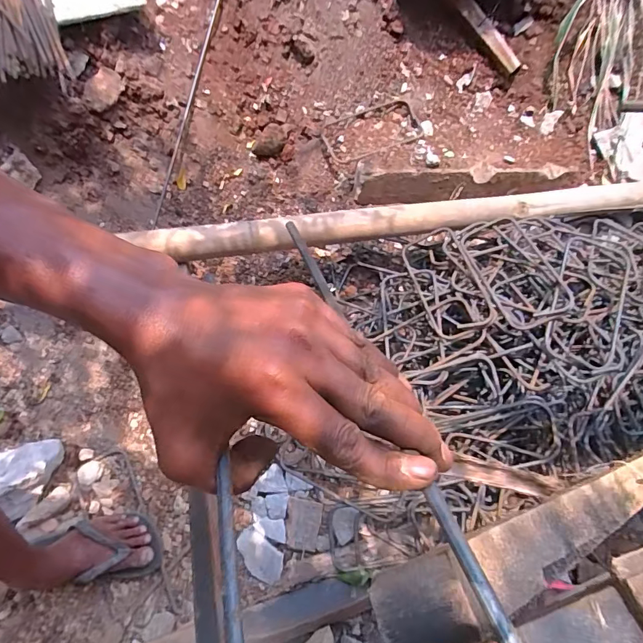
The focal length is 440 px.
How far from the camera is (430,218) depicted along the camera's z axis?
942 millimetres

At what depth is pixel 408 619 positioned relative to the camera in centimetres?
21.5

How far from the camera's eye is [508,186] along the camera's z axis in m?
1.186

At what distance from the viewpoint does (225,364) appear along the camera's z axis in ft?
0.641

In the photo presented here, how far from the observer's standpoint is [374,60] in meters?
1.108

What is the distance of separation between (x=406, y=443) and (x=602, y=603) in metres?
0.098

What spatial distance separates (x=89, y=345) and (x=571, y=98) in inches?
57.12

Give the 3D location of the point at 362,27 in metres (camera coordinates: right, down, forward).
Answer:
(0.102, -0.732, 1.097)

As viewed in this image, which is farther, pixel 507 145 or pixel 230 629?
pixel 507 145

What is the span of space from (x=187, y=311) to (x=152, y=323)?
0.018m

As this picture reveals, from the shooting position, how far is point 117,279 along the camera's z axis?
0.226m

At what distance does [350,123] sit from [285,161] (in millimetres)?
184

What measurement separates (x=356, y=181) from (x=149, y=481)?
812 mm

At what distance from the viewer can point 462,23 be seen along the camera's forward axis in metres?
1.203

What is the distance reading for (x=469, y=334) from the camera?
0.874 m

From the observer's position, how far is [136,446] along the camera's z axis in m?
0.951

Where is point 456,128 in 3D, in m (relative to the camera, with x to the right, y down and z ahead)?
(0.358, -0.511, 1.167)

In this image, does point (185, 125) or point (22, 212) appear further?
point (185, 125)

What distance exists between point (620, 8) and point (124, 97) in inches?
54.01

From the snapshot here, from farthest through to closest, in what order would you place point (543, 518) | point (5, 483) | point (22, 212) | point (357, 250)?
point (357, 250) → point (5, 483) → point (543, 518) → point (22, 212)

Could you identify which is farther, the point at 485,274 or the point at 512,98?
the point at 512,98

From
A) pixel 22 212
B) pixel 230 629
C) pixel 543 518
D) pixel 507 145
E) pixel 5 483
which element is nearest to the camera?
pixel 230 629

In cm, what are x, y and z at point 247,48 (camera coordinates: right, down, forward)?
(-18.4, -68.3, 110.4)
